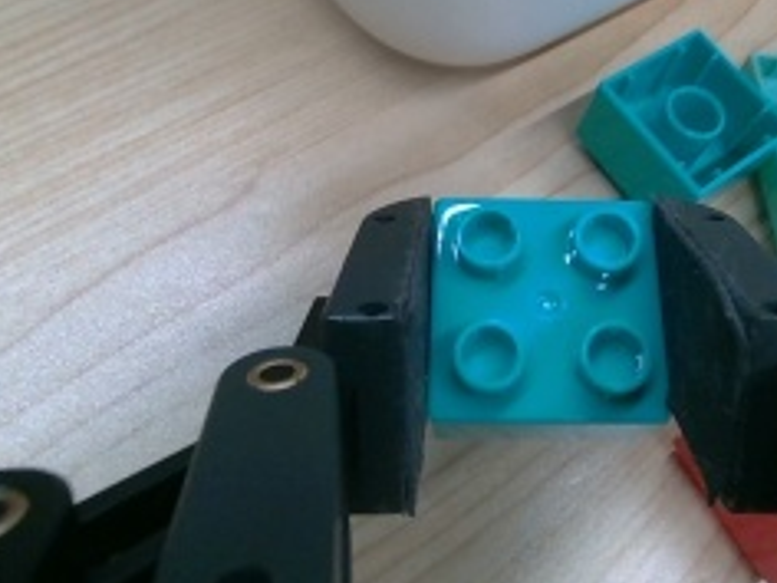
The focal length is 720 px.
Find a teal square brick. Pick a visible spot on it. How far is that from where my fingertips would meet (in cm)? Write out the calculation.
Where the fingertips would meet: at (532, 266), depth ≈ 11.4 cm
Teal square brick: at (683, 126), depth ≈ 15.9 cm
Forward = object depth − fingertip depth = 15.9 − 11.4 = 4.5 cm
Right of the fingertips ≈ 3.7 cm
Down from the fingertips ≈ -2.8 cm
Distance = √(forward² + right² + down²) = √(4.5² + 3.7² + (-2.8)²) = 6.5 cm
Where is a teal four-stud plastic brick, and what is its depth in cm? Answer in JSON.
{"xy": [544, 357], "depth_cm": 9.6}
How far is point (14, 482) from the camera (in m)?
0.059
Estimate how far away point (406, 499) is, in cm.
7.9
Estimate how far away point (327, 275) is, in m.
0.144
